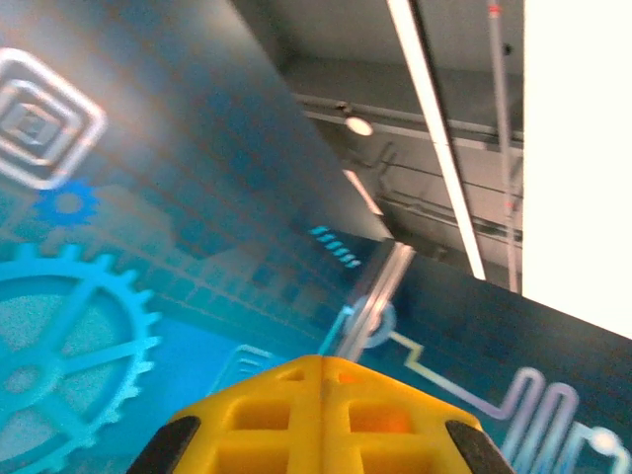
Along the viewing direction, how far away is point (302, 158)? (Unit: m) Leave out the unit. 0.58
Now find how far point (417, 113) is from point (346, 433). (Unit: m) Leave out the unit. 3.10
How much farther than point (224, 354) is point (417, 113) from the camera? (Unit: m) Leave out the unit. 2.31
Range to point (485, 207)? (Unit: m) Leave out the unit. 3.58
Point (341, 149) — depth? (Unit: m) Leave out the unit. 3.78
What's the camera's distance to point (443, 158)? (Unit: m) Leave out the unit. 2.50
